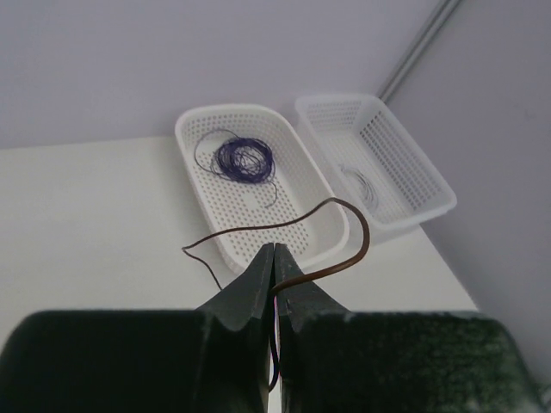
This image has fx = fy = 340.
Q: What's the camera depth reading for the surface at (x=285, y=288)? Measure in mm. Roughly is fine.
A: 93 mm
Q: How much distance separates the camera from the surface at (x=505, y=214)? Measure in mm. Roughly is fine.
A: 687 mm
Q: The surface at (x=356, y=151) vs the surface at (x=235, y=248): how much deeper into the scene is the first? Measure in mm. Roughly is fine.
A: 264 mm
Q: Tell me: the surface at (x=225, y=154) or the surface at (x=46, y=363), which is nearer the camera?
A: The surface at (x=46, y=363)
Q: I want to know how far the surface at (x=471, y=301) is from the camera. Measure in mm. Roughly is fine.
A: 715 mm
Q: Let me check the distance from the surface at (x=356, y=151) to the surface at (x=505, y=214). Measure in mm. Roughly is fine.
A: 356 mm
